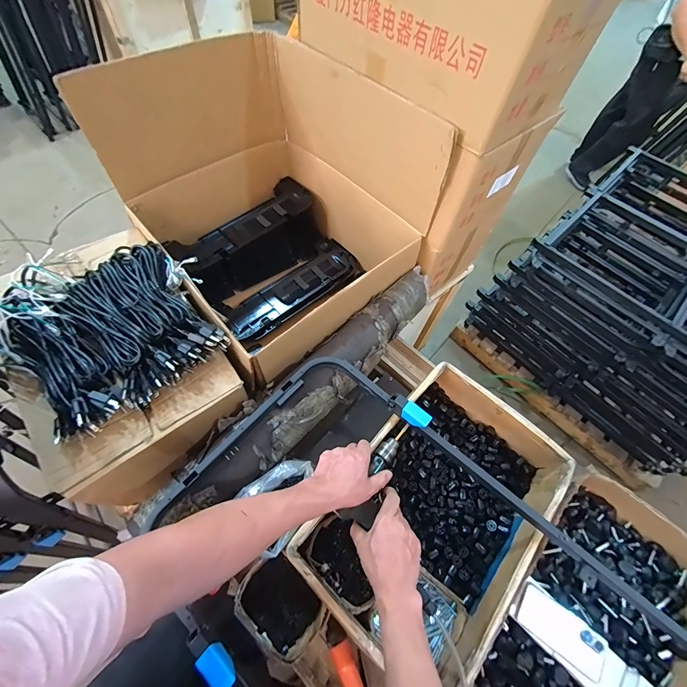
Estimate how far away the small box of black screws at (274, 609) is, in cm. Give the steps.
Edges: (247, 573), (305, 645)
True size ≈ 18.5 cm
Size in pixels = sqrt((305 - 247)^2 + (645 - 573)^2) = 92 px
Focal length ≈ 330 px
Distance from the camera = focal length * true size / size in pixels = 330 * 18.5 / 92 = 66.4 cm
